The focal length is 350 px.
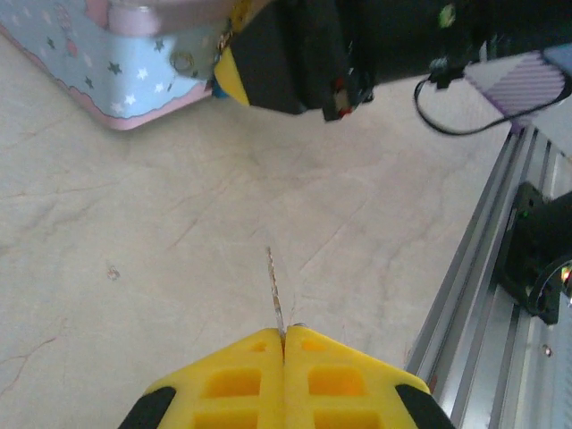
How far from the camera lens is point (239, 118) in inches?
10.82

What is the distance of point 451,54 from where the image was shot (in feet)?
0.528

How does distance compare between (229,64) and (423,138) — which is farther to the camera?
(423,138)

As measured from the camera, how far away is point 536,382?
0.910 feet

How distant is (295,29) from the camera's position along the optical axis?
0.186m

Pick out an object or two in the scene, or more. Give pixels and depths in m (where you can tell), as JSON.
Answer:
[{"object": "tin box", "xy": [134, 86], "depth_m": 0.185}, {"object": "key", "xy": [274, 285]}, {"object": "aluminium rail", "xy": [483, 296], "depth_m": 0.304}]

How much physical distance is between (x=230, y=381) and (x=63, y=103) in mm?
212

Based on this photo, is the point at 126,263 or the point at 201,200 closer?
the point at 126,263

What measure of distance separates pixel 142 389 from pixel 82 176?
0.385ft

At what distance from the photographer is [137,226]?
19.5 centimetres

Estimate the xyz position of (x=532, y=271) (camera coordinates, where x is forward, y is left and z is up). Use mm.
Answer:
(337, -244, -54)

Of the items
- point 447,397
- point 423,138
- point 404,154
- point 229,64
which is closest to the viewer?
point 229,64

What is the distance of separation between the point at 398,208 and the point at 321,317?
0.453 feet

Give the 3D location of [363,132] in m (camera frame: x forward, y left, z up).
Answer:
(0.344, -0.081, 0.082)

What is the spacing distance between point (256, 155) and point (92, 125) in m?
0.109

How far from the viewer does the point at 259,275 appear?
214mm

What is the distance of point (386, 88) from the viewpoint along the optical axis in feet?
1.358

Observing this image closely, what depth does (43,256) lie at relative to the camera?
167mm
